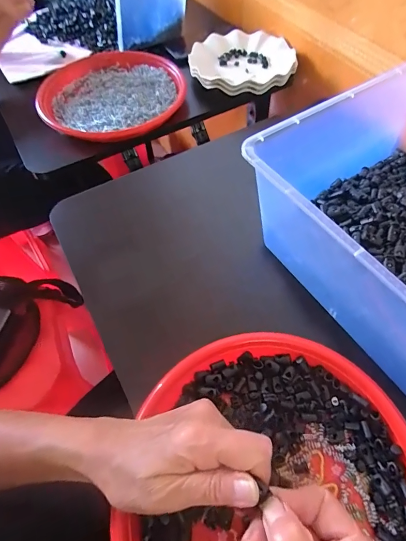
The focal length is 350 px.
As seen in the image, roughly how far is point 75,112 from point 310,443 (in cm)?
57.2

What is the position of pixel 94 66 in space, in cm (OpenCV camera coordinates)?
(-20.6, -39.0, 65.6)

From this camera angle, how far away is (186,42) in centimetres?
71.8

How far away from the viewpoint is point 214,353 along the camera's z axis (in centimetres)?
34.3

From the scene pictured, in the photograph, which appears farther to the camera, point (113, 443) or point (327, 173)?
point (327, 173)

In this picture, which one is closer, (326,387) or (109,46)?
(326,387)

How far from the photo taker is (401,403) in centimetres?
35.8

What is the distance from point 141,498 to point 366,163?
1.475 feet

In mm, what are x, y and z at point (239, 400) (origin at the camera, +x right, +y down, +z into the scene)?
(35, 118, 337)

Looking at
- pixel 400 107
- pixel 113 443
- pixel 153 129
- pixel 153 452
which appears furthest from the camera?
pixel 153 129

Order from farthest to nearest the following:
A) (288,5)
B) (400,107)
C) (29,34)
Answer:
(29,34) → (288,5) → (400,107)

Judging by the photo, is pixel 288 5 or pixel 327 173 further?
pixel 288 5

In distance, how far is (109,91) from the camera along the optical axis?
1.970ft

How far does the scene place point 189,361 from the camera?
1.109 feet

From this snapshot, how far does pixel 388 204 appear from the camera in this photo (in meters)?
0.39

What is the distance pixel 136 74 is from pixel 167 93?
0.289 ft

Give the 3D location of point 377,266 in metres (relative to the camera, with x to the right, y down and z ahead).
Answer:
(0.125, -0.003, 0.246)

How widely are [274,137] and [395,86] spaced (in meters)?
0.19

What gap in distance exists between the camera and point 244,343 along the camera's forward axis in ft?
1.13

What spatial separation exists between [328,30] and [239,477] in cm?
74.2

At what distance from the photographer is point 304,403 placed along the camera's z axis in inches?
12.93

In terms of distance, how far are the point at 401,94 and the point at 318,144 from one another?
137 mm

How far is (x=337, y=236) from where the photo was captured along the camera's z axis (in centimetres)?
26.2
